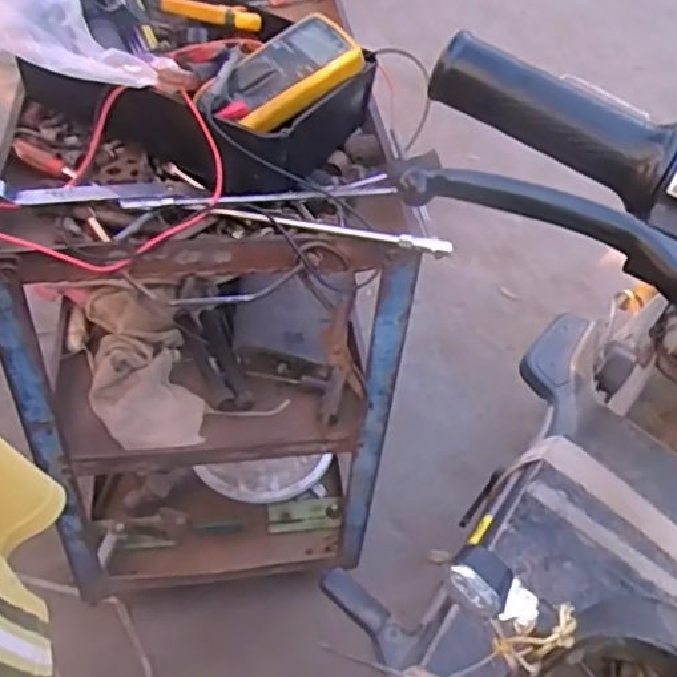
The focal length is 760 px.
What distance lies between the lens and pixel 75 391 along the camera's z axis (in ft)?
3.096

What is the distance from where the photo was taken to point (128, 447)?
89.7 cm

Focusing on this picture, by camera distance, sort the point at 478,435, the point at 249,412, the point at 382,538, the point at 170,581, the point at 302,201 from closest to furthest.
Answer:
the point at 302,201 < the point at 249,412 < the point at 170,581 < the point at 382,538 < the point at 478,435

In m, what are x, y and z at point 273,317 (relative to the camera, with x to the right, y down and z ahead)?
(-0.087, -0.029, 1.026)

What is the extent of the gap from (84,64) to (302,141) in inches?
8.12

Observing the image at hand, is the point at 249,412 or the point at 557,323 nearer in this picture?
the point at 249,412

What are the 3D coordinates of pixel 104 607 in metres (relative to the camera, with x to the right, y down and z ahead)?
(-0.343, 0.394, 1.159)

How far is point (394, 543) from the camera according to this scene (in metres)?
1.259

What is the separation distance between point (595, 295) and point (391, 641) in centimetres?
111.6

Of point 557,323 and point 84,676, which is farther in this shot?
point 557,323

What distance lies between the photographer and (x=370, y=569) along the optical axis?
1.219 meters

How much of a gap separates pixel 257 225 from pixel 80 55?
223mm

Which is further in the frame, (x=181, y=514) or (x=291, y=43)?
(x=181, y=514)

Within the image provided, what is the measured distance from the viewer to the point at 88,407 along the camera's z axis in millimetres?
937

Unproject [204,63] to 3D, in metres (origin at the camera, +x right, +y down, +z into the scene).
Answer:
(-0.136, -0.280, 0.766)

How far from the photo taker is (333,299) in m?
0.719

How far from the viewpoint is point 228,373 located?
0.995 metres

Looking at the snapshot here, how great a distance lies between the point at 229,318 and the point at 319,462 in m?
0.319

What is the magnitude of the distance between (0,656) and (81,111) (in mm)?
582

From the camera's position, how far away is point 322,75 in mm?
732

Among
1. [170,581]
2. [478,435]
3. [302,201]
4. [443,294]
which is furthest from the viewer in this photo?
[443,294]

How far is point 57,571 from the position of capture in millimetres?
1218

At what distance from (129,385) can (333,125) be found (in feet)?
1.345
